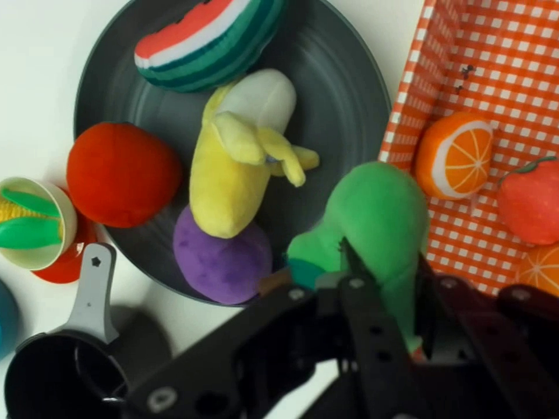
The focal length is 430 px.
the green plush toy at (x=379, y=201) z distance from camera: 152 millimetres
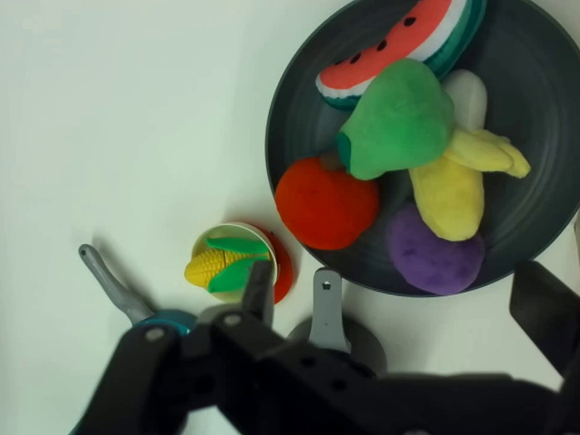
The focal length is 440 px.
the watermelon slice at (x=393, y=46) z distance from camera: 295 millimetres
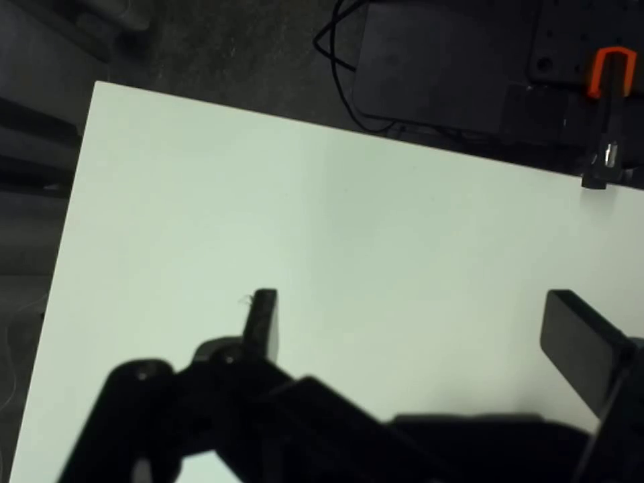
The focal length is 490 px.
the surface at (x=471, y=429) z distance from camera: 94 millimetres
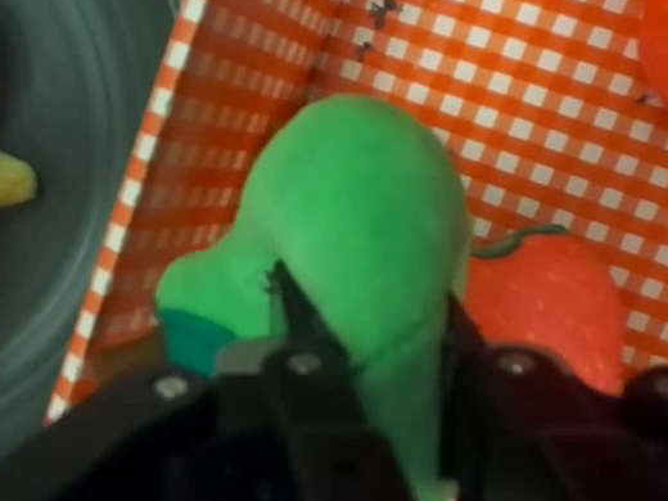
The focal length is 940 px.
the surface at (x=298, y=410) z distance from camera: 116 millimetres
